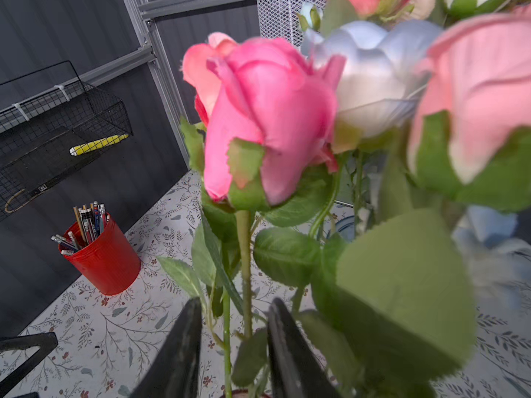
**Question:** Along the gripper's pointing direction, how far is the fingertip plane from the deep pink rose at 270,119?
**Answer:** 0.017 m.

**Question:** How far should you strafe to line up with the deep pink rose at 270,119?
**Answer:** Right: 0.012 m.

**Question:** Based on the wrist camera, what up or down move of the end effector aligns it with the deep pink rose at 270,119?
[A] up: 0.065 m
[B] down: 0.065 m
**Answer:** [A] up: 0.065 m

